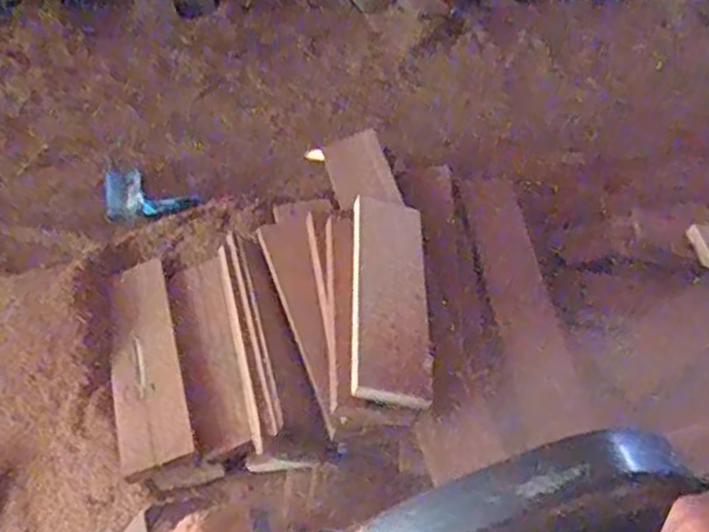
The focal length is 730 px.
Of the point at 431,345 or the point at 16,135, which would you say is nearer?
the point at 431,345

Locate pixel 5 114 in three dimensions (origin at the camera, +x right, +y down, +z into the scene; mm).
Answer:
(-974, -423, 2036)

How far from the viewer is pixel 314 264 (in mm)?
1229

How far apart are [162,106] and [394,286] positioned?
4.231 feet

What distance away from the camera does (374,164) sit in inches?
58.20

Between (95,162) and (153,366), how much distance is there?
1044mm

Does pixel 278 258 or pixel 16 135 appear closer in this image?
pixel 278 258

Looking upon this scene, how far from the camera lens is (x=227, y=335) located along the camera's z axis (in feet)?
3.959

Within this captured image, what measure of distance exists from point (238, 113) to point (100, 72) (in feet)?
1.359

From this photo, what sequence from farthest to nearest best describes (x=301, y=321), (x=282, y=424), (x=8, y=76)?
(x=8, y=76) → (x=301, y=321) → (x=282, y=424)

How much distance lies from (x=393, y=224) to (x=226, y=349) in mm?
354

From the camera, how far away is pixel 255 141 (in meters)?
2.069

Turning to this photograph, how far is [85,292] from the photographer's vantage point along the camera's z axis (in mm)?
1319

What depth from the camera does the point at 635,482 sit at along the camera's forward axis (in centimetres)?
32.5

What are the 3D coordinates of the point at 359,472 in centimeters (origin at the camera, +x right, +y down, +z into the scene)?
(0.8, 31.2, 110.3)

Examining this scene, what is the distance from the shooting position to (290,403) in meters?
1.095

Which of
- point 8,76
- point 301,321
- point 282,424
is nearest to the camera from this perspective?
point 282,424

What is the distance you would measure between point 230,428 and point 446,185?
24.99 inches

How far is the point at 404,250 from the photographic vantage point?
1.224 m

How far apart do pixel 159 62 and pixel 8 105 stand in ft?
1.418

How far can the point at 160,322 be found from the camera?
1284 millimetres

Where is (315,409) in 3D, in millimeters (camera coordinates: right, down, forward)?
(-58, 216, 1091)

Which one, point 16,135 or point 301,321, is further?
point 16,135
